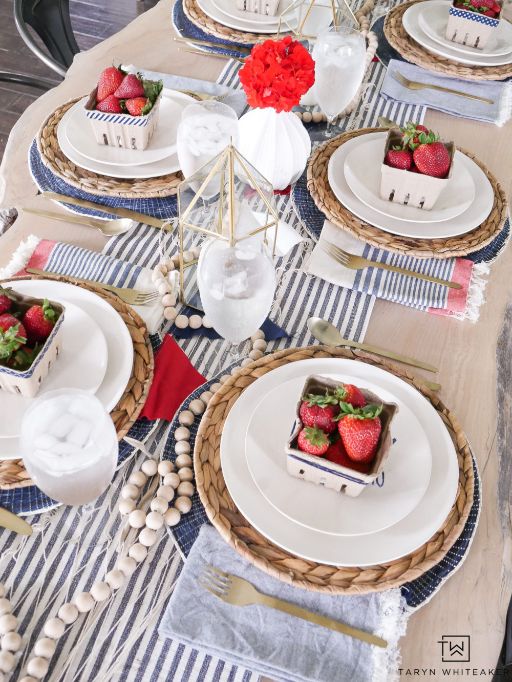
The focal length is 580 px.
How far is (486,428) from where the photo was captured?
0.84m

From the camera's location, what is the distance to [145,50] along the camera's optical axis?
1476 millimetres

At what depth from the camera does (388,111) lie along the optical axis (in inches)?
53.8

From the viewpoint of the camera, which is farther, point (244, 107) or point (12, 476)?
point (244, 107)

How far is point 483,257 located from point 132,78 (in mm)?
723

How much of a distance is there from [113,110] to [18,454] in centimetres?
68

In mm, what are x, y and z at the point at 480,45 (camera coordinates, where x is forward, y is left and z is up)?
(1464, -569, 748)

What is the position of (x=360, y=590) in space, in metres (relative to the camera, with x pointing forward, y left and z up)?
(0.63, -0.11, -0.27)

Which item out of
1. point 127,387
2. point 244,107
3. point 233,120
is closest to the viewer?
point 127,387

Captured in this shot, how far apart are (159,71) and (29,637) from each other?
126 cm

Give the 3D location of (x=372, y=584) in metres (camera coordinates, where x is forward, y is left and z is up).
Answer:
(0.63, -0.13, -0.27)

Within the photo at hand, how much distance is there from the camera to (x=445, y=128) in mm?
1345

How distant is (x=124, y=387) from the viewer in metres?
0.76

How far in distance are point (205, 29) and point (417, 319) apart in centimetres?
101

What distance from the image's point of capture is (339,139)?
120cm

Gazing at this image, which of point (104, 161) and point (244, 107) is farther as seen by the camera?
point (244, 107)

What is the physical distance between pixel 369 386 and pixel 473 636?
12.2 inches

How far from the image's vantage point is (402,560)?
65 centimetres

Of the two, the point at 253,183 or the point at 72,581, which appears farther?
the point at 253,183

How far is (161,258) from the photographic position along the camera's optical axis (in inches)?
39.8

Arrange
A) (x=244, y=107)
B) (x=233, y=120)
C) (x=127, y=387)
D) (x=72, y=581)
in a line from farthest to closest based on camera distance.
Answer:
1. (x=244, y=107)
2. (x=233, y=120)
3. (x=127, y=387)
4. (x=72, y=581)

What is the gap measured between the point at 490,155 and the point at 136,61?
34.8 inches

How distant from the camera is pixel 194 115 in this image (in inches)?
39.2
